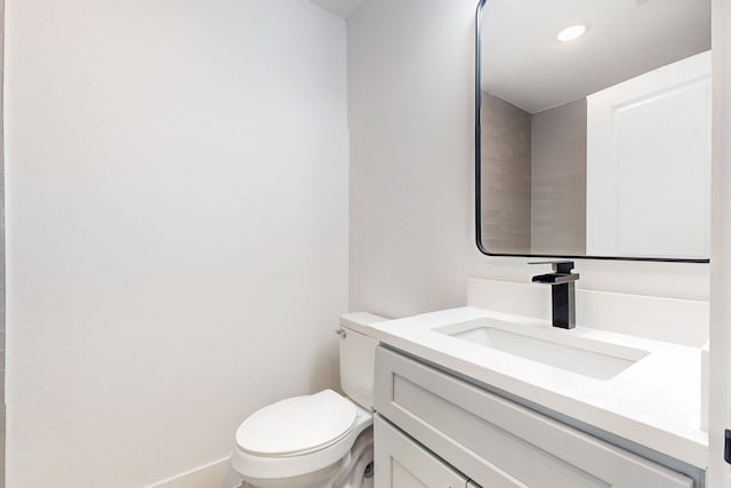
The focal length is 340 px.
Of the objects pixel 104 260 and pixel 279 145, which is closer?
pixel 104 260

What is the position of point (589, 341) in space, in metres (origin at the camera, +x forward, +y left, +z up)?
(0.80, -0.53, -0.23)

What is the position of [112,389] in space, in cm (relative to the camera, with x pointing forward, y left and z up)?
(125, 93, -53)

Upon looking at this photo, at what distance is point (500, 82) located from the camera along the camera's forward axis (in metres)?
1.13

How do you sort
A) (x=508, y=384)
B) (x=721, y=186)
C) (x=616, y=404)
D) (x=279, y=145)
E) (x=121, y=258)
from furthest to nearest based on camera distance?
(x=279, y=145), (x=121, y=258), (x=508, y=384), (x=616, y=404), (x=721, y=186)

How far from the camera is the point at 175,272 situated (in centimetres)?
137

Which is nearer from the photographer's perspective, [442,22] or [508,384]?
[508,384]

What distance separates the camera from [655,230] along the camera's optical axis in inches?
31.5

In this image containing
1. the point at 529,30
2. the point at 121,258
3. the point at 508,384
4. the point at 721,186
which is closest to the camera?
the point at 721,186

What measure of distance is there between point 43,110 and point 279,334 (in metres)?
1.21

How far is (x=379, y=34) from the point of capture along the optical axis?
161 centimetres

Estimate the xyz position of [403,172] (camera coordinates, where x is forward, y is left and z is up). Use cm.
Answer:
(149, -17, 31)

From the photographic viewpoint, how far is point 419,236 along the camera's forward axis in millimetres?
1417

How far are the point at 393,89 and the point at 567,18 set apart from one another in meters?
0.72

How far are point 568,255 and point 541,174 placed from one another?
258 millimetres

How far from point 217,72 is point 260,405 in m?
1.49

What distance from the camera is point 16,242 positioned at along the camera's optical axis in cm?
110

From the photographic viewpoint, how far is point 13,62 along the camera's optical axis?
3.59 feet

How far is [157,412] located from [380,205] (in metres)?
1.26

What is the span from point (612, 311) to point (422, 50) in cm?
117

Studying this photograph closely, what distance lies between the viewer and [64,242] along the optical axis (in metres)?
1.17

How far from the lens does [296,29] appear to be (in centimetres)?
167
